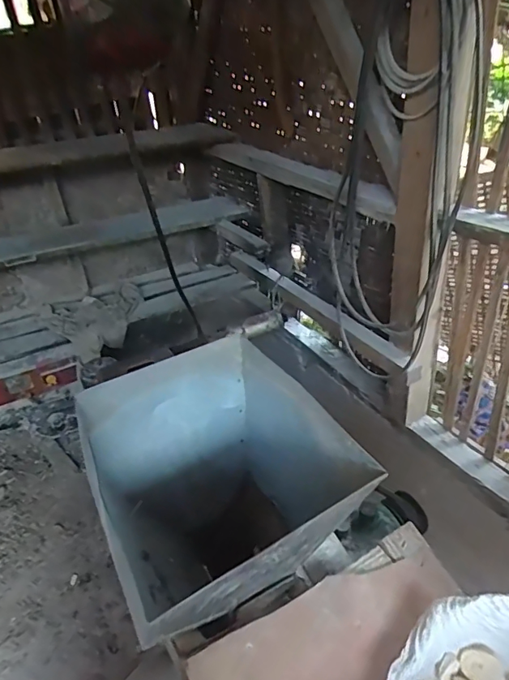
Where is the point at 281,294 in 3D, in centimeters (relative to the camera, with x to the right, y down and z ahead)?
(9.4, -15.5, 162.7)

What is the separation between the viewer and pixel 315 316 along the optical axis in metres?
1.644

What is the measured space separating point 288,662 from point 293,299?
1.261 meters

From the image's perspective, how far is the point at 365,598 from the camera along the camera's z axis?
0.523 meters

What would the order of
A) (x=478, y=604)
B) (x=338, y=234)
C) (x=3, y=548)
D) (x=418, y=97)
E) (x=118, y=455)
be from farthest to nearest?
1. (x=3, y=548)
2. (x=338, y=234)
3. (x=418, y=97)
4. (x=118, y=455)
5. (x=478, y=604)

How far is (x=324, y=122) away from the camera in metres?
1.343

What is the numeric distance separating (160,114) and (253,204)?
0.627 m

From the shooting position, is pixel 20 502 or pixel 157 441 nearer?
pixel 157 441

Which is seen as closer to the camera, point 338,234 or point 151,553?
point 151,553

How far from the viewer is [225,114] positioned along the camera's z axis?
1857 mm

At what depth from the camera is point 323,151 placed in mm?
1415

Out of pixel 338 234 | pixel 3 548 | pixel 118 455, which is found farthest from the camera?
pixel 3 548

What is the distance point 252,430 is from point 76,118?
71.25 inches

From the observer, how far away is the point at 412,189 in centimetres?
103.7

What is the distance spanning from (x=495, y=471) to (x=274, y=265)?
0.965m

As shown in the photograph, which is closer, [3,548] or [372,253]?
[372,253]

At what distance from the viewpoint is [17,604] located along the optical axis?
156.1 centimetres

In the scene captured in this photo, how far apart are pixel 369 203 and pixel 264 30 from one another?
686 mm

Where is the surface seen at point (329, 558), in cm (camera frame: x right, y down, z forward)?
(9.2, 26.8, 57.8)

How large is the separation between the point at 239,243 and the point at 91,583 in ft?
4.213

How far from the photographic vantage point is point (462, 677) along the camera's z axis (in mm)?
476

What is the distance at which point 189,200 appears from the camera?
2223 millimetres

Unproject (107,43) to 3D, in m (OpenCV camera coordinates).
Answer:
(-0.208, -0.419, 0.666)
